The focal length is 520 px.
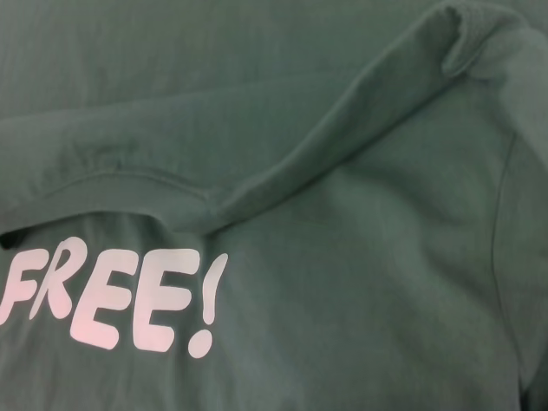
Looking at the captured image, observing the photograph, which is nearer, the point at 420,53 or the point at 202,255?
the point at 420,53

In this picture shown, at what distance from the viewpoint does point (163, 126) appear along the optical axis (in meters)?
0.308

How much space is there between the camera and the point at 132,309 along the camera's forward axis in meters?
0.278

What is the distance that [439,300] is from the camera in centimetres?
20.3

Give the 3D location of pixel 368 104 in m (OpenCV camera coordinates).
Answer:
(0.039, -0.041, 0.215)

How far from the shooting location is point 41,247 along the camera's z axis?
12.88 inches

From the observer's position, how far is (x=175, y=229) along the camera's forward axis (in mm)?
281

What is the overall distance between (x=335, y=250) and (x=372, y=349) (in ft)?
0.145

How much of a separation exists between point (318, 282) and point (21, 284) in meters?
0.200

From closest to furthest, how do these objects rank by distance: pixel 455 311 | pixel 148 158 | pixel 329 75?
1. pixel 455 311
2. pixel 329 75
3. pixel 148 158

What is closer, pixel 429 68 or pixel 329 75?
pixel 429 68

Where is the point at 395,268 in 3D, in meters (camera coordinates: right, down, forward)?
(0.049, 0.025, 0.212)

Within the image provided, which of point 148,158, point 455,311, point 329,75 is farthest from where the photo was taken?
point 148,158

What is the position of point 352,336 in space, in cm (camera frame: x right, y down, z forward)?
(3.3, 5.5, 21.8)

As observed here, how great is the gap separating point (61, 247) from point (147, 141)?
8.3 cm

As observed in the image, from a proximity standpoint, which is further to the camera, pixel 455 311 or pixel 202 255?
pixel 202 255

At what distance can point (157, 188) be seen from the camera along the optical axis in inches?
11.64

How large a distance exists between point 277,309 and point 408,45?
12.5 cm

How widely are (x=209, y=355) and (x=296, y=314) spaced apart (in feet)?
0.159

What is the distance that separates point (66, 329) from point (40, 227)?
7.3 cm

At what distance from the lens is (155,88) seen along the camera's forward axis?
320mm

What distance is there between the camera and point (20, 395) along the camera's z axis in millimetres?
299

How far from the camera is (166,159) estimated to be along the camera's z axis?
0.981 ft
